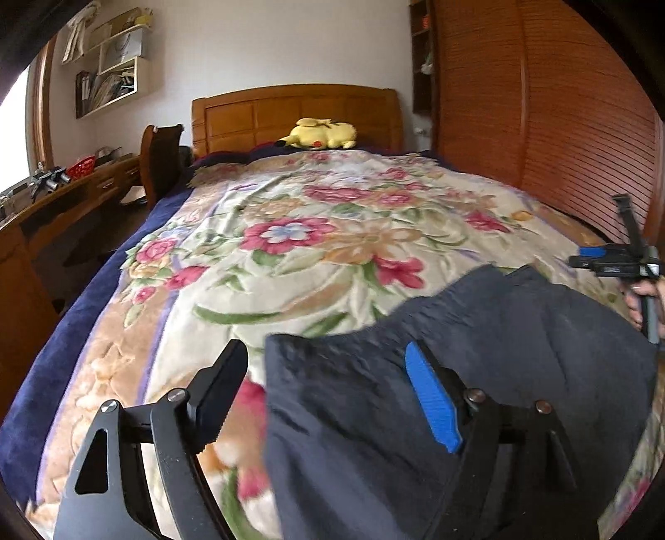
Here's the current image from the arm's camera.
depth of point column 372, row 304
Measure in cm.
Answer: 34.0
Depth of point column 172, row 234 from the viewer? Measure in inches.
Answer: 22.2
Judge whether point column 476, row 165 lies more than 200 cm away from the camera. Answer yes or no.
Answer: no
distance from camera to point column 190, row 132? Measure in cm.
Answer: 127.0
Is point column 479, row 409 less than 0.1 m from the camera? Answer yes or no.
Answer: yes
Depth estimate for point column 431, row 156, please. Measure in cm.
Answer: 134.6
